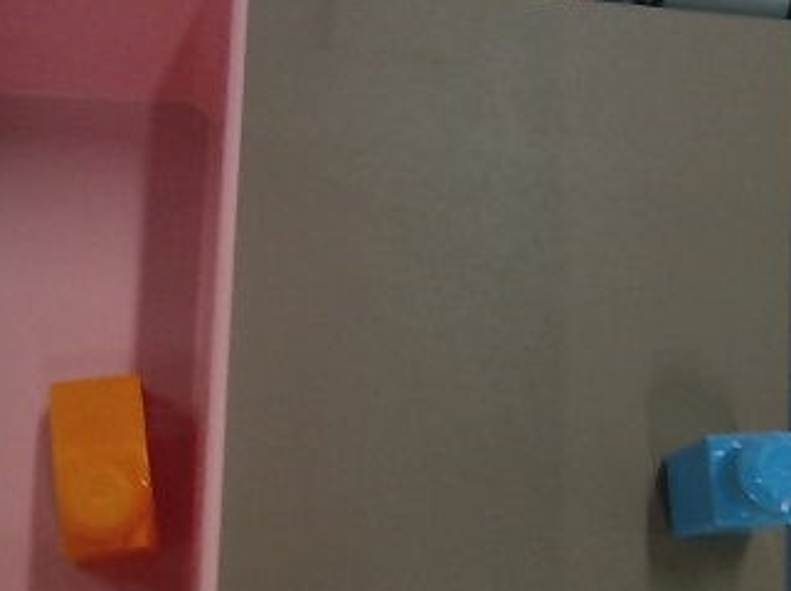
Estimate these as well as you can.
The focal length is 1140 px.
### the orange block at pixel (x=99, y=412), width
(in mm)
Approximately 30mm

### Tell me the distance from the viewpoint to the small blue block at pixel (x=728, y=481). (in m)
Approximately 0.381m

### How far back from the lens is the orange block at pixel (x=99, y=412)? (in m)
Approximately 0.382m

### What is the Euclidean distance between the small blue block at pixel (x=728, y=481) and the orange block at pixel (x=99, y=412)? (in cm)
Approximately 21.2cm

